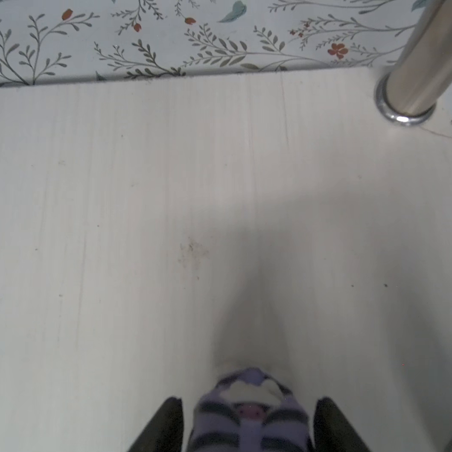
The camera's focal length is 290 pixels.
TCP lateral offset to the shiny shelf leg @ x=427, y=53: 7.5 centimeters to the right
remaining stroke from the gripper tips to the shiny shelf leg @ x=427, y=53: 7.6 centimeters
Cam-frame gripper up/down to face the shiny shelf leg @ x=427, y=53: Up
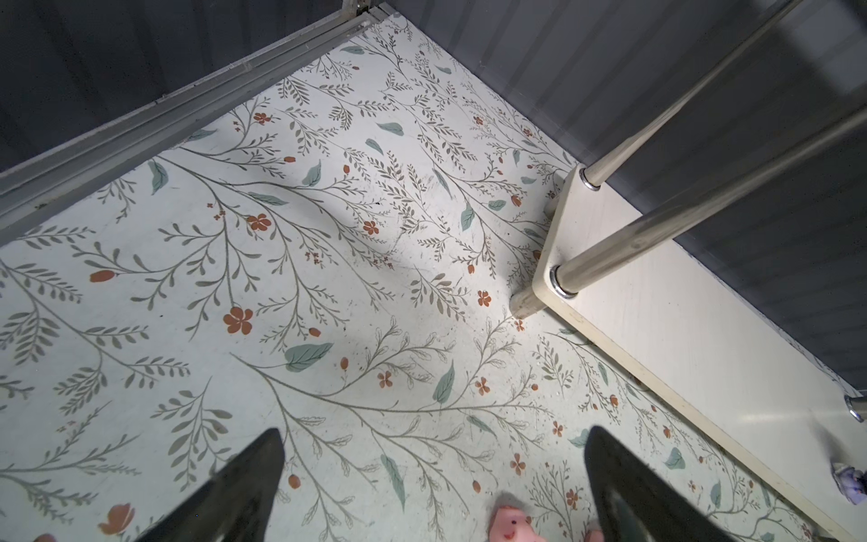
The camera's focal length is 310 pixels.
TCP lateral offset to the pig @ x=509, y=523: 5.4 centimeters to the right
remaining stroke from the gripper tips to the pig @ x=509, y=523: 5.3 centimeters
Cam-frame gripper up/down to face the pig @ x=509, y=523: Down
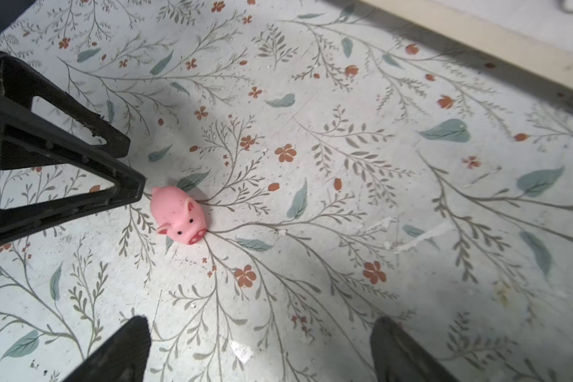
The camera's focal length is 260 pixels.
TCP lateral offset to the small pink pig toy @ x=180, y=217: 5.5 centimeters to the left
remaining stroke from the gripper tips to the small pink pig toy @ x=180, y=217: 9.1 centimeters
